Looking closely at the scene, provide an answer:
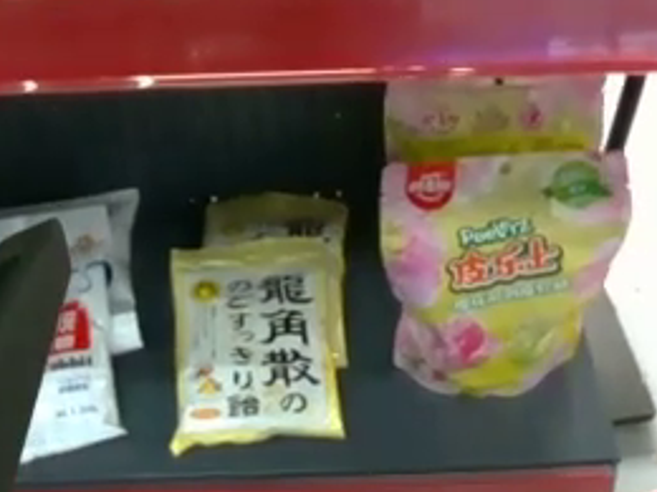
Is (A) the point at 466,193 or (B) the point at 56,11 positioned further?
(A) the point at 466,193

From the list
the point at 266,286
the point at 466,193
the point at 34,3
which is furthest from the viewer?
the point at 266,286

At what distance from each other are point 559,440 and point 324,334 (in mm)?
206

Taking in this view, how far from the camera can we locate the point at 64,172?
30.32 inches

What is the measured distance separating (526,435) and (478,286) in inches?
5.60

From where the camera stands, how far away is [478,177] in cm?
57.4

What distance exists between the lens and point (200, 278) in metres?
0.694

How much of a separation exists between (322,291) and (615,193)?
0.251 metres

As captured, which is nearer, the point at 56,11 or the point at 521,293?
the point at 56,11

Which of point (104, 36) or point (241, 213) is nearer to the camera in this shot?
point (104, 36)

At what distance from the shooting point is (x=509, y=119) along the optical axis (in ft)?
2.128

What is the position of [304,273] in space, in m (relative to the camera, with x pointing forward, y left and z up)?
(0.703, 0.022, -0.025)

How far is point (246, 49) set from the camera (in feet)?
1.025

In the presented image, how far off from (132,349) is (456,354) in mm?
269

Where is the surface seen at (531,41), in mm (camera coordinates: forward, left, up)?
(319, -77, 78)

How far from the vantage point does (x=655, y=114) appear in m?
1.612

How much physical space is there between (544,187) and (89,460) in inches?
15.50

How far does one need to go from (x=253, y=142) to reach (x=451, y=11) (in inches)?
17.99

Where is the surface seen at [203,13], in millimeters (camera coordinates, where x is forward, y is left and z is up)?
(308, 47, 85)

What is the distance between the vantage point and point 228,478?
620 mm

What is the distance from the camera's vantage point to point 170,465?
623 millimetres

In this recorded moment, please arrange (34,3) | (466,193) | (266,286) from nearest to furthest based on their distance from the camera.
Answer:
1. (34,3)
2. (466,193)
3. (266,286)

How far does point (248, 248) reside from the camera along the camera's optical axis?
2.354ft
